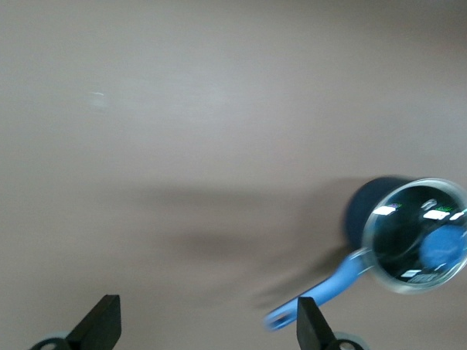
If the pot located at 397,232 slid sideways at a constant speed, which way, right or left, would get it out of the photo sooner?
right
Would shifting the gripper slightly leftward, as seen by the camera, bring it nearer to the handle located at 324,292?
no
